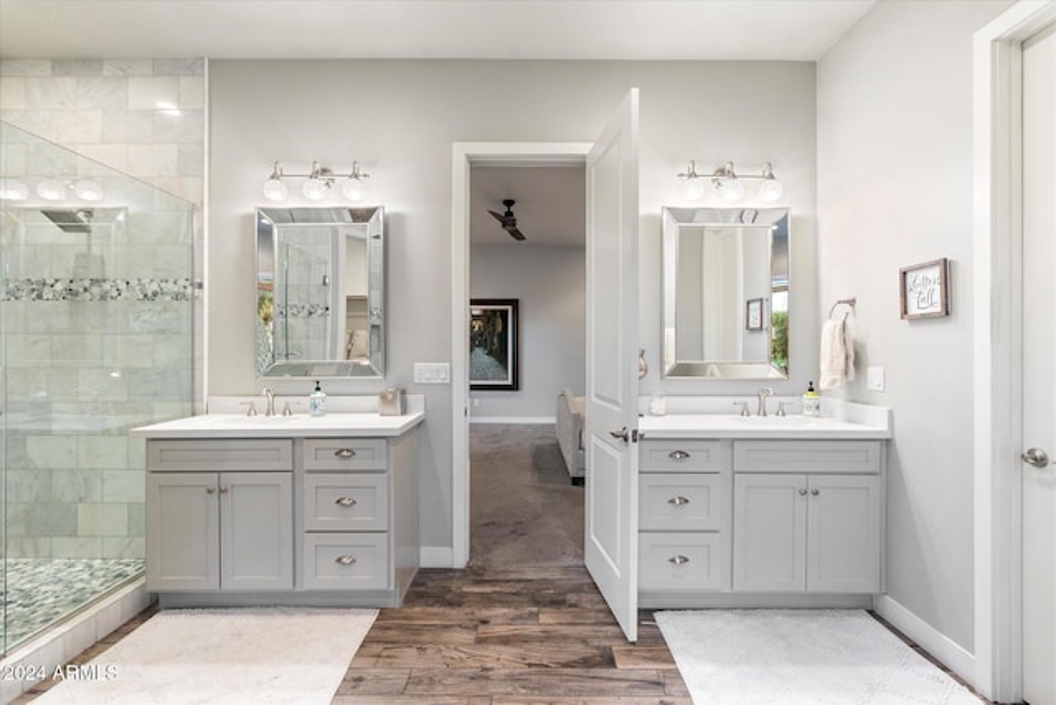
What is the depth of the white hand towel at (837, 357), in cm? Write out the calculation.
Edge pixels: (838, 318), (837, 389)
Actual span ≈ 35.5 cm
Span in pixels = √((838 - 837)² + (389 - 318)²) = 71 px
Focal length ≈ 540 px
Depth = focal length · actual span / span in pixels = 540 · 35.5 / 71 = 270.0 cm
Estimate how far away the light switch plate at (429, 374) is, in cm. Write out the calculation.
Edge pixels: (413, 373), (450, 373)
Actual span ≈ 20.9 cm
Span in pixels = 450 - 413 = 37 px
Depth = focal length · actual span / span in pixels = 540 · 20.9 / 37 = 305.0 cm
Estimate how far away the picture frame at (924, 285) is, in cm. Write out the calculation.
Edge pixels: (925, 262), (925, 318)
Actual span ≈ 23.2 cm
Span in pixels = 318 - 262 = 56 px
Depth = focal length · actual span / span in pixels = 540 · 23.2 / 56 = 223.7 cm
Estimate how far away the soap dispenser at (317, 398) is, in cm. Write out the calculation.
Edge pixels: (318, 380), (316, 415)
Actual span ≈ 19.2 cm
Span in pixels = √((318 - 316)² + (415 - 380)²) = 35 px
Depth = focal length · actual span / span in pixels = 540 · 19.2 / 35 = 296.2 cm
